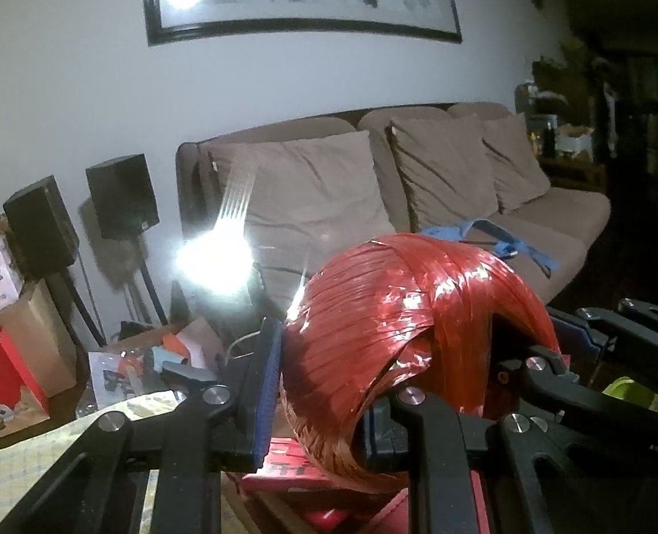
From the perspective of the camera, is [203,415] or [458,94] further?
[458,94]

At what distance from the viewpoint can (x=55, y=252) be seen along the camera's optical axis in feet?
2.211

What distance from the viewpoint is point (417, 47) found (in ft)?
4.859

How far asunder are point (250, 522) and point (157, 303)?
925 millimetres

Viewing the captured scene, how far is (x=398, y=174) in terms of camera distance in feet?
4.159

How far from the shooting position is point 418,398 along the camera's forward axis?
0.080 m

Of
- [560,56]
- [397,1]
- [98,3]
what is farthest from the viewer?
[560,56]

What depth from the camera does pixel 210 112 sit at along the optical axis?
42.11 inches

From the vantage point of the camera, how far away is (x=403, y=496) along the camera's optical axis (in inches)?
9.43

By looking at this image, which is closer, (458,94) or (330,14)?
(330,14)

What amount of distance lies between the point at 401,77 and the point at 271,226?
42.50 inches

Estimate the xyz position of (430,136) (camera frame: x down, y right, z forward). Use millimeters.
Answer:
(-513, 410, 1280)

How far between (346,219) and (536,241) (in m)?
0.741

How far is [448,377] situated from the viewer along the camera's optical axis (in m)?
0.091

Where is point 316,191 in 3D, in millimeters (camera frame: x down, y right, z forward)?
(-226, -37, 1024)

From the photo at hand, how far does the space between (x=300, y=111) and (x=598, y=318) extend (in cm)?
131.8

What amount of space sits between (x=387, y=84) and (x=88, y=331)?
5.275 feet

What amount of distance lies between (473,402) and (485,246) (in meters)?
1.116

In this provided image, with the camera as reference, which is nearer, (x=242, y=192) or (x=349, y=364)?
(x=349, y=364)

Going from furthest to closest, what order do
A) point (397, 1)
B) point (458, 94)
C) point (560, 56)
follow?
point (560, 56)
point (458, 94)
point (397, 1)

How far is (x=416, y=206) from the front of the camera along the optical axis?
1261 mm

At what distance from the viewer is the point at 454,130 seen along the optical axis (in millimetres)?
1350

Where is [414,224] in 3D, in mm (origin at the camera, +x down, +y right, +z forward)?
(-157, 319, 1269)
